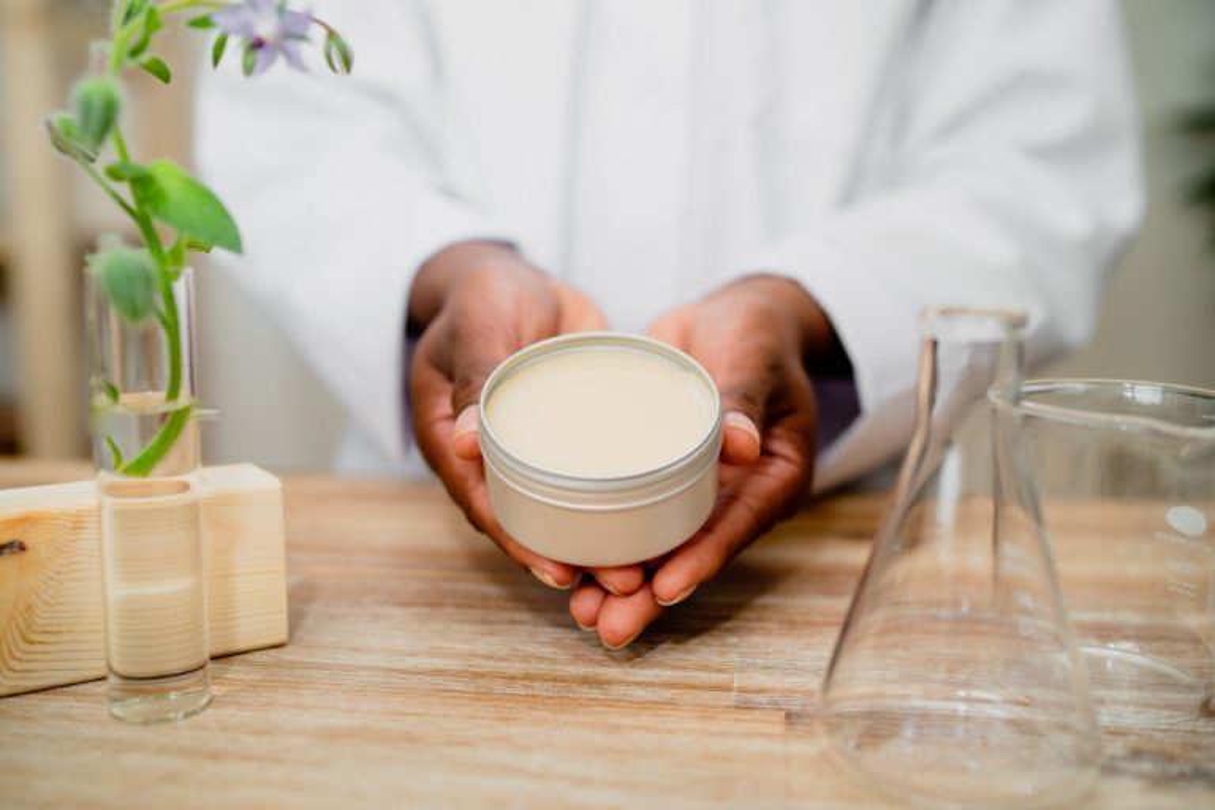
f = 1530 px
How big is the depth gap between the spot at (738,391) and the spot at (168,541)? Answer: 9.6cm
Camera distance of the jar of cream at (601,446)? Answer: 52.9cm
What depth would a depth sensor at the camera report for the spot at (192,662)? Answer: 50.8cm
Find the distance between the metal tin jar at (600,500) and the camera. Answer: 50.8cm
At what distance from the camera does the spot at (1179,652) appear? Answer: 53.8cm
